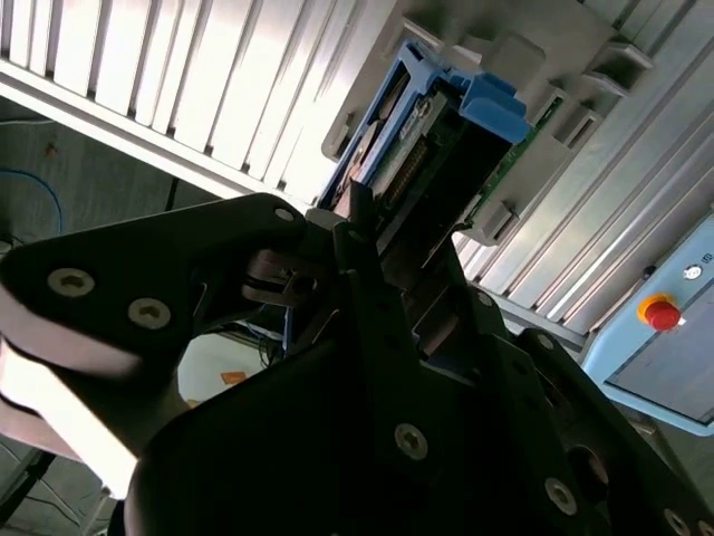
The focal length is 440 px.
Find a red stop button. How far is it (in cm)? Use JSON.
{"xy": [661, 314], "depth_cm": 43.5}
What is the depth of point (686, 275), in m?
0.43
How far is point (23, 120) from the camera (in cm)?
125.0
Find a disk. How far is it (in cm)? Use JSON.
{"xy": [418, 134], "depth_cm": 14.0}
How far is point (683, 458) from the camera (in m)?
1.83
